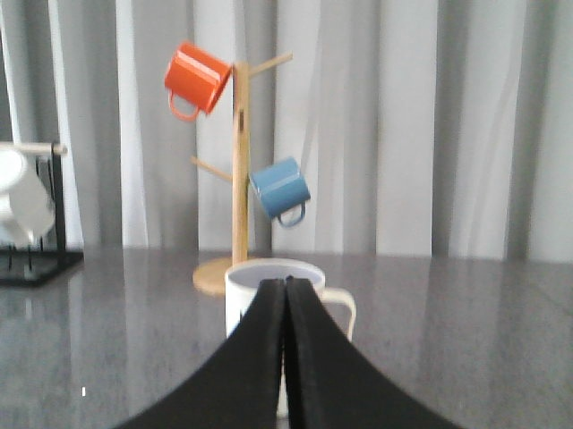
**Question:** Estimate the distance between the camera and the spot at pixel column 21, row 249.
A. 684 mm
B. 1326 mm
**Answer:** A

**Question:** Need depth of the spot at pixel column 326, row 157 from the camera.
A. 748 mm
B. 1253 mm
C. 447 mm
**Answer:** A

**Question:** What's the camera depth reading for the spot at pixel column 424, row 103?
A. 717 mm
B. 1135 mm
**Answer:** A

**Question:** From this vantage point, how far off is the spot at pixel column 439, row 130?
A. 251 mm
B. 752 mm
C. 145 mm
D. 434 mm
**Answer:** B

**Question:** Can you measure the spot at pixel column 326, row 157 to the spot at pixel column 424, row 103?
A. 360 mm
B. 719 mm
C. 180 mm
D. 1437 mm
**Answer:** C

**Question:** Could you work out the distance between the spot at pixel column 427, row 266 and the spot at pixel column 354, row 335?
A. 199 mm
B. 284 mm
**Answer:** B

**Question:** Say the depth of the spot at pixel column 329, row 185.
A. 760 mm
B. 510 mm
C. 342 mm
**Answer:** A

